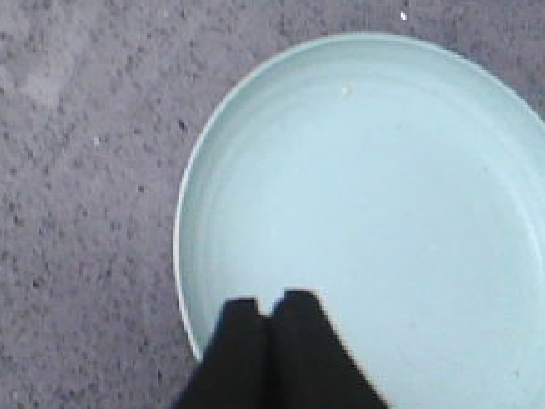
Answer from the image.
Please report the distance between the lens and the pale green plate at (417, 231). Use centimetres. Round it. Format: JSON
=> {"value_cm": 41}
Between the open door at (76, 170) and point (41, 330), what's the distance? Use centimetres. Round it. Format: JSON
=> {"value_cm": null}
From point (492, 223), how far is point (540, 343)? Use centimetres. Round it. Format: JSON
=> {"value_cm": 6}
